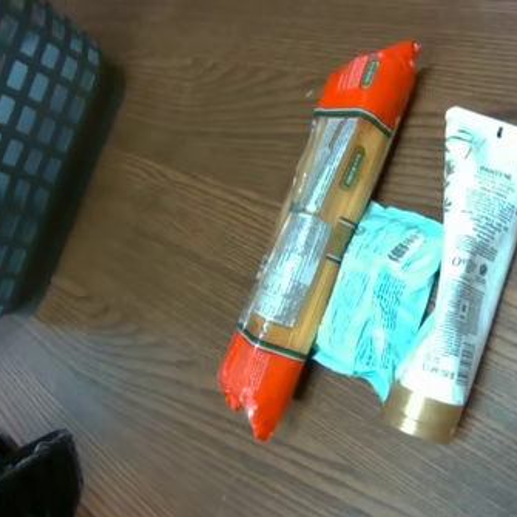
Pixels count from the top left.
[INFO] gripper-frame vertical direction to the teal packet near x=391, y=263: down
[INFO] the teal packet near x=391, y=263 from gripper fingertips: 26.1 centimetres
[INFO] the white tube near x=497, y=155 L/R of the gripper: right
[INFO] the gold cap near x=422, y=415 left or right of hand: right
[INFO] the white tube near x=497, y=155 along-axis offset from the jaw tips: 24.9 centimetres
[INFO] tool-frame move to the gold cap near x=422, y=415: 6.1 centimetres right, 13.1 centimetres down and 16.8 centimetres forward
